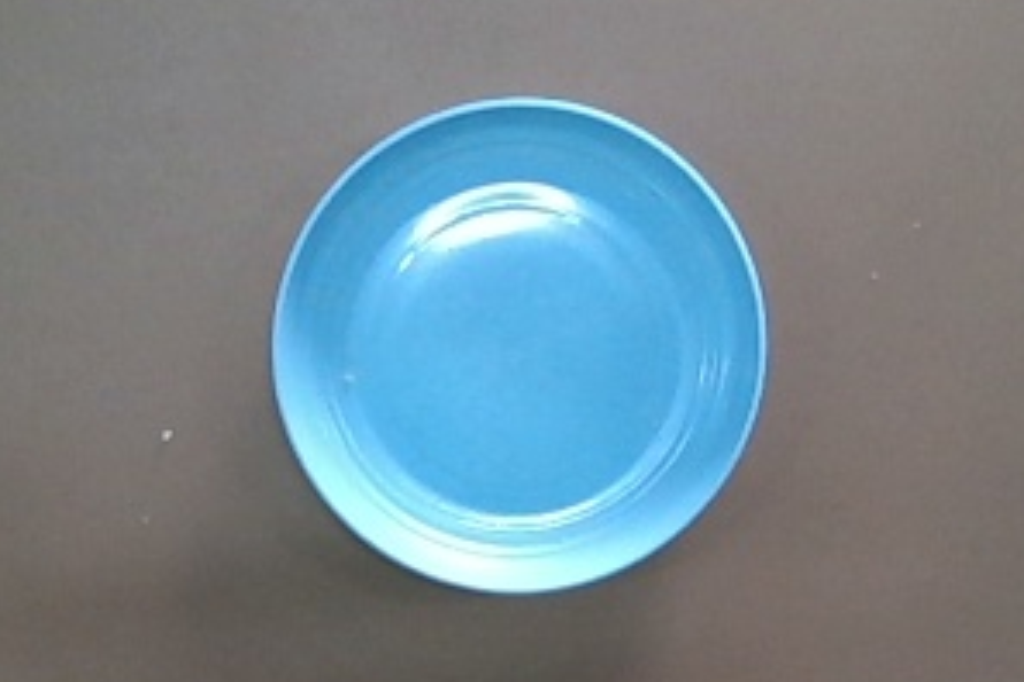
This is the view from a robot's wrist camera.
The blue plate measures 0.20 m across.
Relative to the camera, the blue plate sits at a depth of 0.55 m.
